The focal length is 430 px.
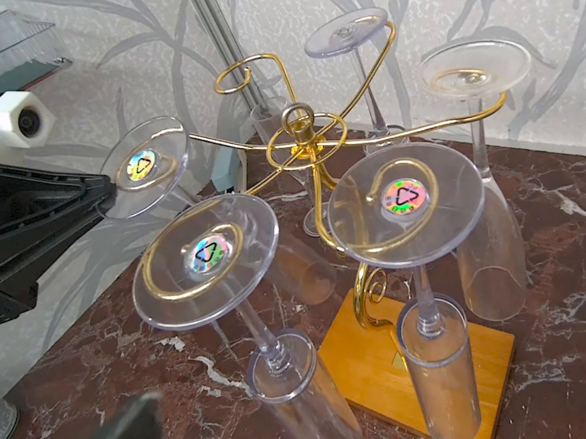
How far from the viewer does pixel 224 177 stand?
807 millimetres

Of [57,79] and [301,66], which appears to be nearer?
[57,79]

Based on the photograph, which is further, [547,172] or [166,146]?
[547,172]

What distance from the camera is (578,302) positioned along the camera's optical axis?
455mm

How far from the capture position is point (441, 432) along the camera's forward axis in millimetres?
330

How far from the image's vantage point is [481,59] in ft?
0.831

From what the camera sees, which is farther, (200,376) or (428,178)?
(200,376)

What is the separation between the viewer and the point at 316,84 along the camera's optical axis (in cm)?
89.2

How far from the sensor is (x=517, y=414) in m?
0.421

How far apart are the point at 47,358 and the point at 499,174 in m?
0.747

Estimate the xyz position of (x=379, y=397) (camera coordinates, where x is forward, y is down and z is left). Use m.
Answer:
(0.478, 0.177, -0.097)

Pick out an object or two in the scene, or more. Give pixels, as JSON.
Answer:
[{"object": "wine glass rack", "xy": [373, 363]}]

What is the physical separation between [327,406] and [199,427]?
315 millimetres

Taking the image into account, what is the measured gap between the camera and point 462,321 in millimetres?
256

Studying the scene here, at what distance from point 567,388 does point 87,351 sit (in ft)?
2.186

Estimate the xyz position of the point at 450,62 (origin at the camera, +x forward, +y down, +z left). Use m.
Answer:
(0.265, -0.098, -0.104)

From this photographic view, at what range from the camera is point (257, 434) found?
0.536 meters

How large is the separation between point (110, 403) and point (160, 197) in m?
0.475
